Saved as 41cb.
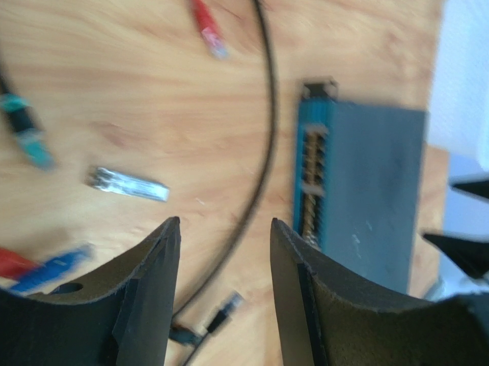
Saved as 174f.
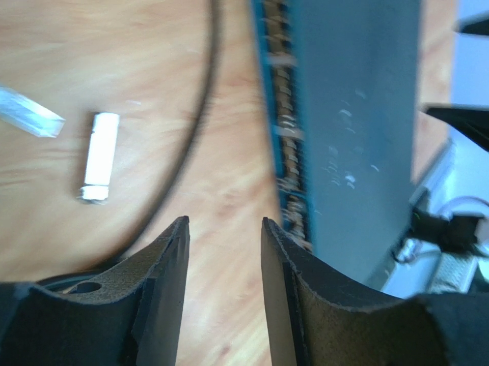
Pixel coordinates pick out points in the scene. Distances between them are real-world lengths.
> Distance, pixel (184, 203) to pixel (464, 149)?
87.4 centimetres
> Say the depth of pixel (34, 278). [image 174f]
20.0 centimetres
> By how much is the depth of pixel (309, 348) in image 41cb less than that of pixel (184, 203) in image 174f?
20.1 centimetres
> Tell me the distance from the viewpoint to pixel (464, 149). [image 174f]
88.4 centimetres
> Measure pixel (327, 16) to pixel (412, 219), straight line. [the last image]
53.6 centimetres
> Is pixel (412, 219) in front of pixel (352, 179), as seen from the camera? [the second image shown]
nope
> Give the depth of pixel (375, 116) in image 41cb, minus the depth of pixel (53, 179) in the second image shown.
21.2 centimetres
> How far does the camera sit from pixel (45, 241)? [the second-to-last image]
20.3 centimetres
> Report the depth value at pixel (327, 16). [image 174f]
30.1 centimetres
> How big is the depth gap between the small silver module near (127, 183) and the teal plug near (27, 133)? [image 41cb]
5.7 centimetres
